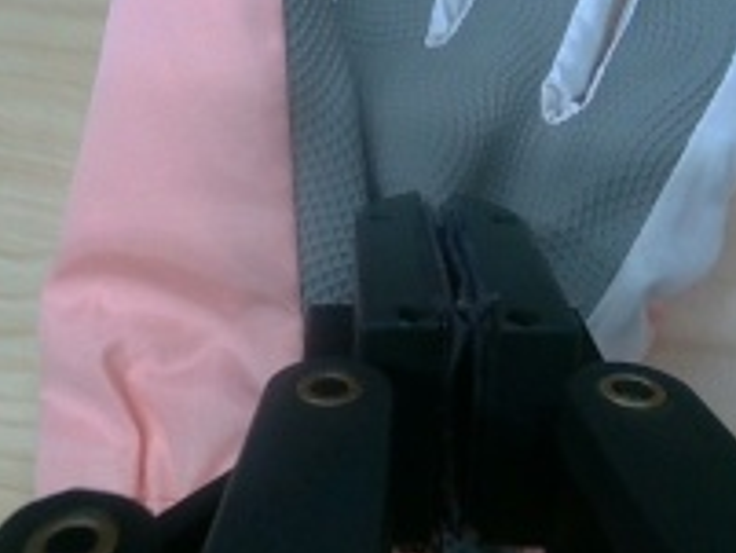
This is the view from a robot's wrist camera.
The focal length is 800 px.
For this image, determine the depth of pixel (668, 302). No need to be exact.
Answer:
142 mm
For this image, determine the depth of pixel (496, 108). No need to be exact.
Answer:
125 mm
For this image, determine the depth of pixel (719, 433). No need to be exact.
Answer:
67 mm
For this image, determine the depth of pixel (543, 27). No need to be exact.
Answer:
133 mm
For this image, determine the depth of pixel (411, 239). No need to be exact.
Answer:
94 mm
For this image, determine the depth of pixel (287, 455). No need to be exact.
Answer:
64 mm
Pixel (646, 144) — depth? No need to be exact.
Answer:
110 mm
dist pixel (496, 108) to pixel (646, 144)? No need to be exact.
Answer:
25 mm
